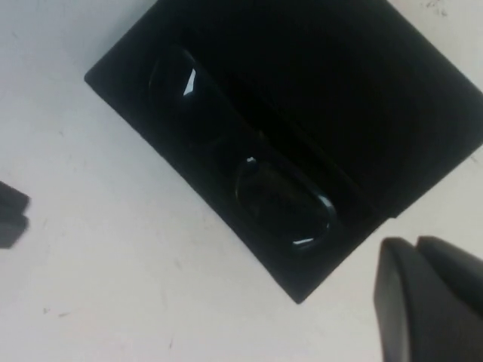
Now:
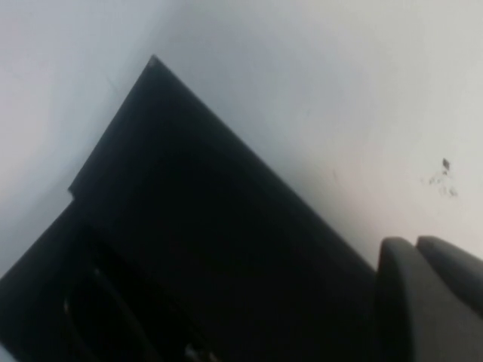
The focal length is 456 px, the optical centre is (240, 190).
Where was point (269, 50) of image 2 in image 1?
out of view
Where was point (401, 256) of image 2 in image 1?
on the gripper
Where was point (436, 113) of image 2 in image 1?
out of view
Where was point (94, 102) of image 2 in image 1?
out of view
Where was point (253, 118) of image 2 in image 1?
out of view
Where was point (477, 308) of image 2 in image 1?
on the gripper
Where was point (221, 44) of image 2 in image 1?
out of view
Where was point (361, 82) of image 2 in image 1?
out of view
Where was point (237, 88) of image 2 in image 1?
out of view
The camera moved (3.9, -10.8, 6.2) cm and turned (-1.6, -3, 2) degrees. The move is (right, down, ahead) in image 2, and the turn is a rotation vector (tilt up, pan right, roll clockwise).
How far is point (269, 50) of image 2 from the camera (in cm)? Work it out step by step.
Same point in image 1: out of view, so can't triangulate
Depth by eye ≈ 20.7 cm
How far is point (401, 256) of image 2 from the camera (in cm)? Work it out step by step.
Same point in image 1: it moves with the camera, so can't triangulate
Depth by eye ≈ 10.4 cm
